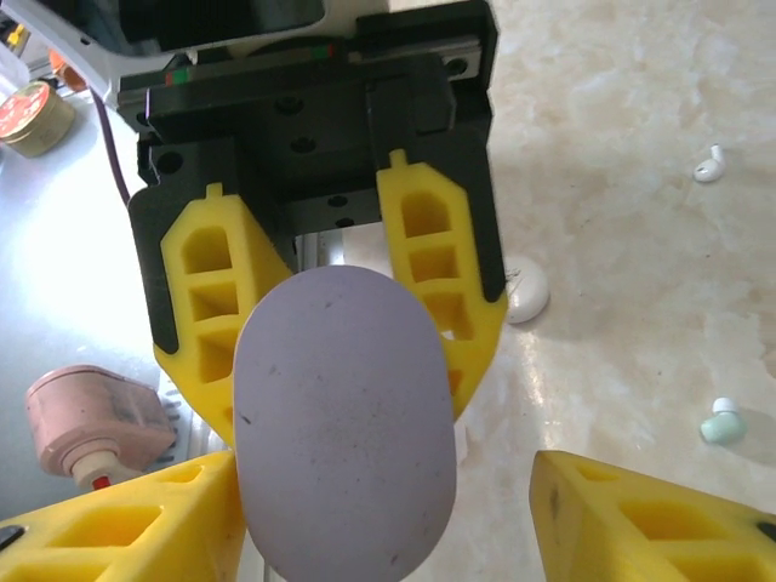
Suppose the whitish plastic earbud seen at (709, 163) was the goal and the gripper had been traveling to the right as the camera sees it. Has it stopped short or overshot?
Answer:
stopped short
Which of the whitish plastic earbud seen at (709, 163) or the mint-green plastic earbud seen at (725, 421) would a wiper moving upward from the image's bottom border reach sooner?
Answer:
the mint-green plastic earbud
